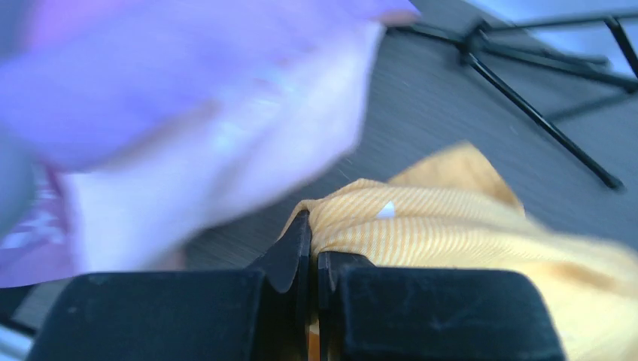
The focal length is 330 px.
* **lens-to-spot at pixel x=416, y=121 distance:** 0.471 metres.
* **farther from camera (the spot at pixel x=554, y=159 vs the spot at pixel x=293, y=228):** The spot at pixel x=554, y=159.
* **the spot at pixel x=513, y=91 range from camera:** 0.494 metres.
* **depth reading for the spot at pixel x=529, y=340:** 0.030 metres.
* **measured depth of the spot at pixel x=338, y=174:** 0.425 metres.
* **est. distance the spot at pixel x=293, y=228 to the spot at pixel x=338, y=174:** 0.306 metres.
